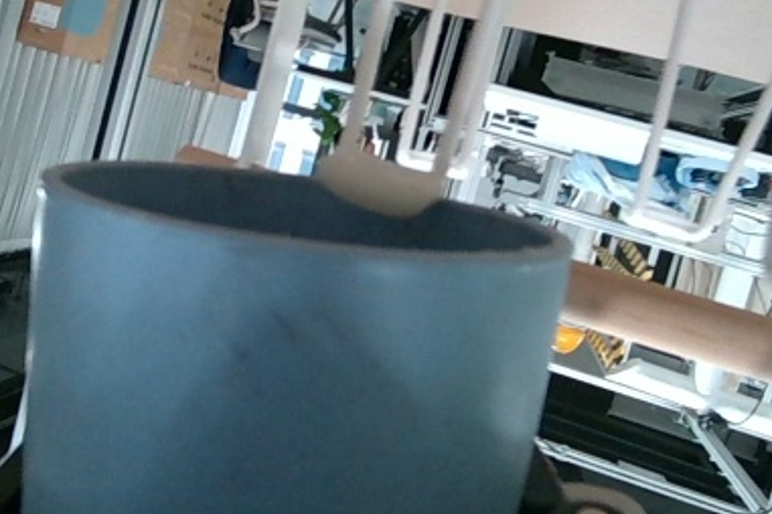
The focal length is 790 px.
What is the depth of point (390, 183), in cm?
14.9
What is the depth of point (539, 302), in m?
0.106
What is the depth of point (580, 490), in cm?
11.9
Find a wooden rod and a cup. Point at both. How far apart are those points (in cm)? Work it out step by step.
Wooden rod: pixel (693, 328), depth ~ 16.1 cm
Cup: pixel (286, 411), depth ~ 9.4 cm
Gap across the image ~ 8.0 cm
Depth gap = 16.1 - 9.4 = 6.7 cm
Total distance = sqrt(gap across the image**2 + depth gap**2) = sqrt(8.0**2 + 6.7**2) = 10.4 cm
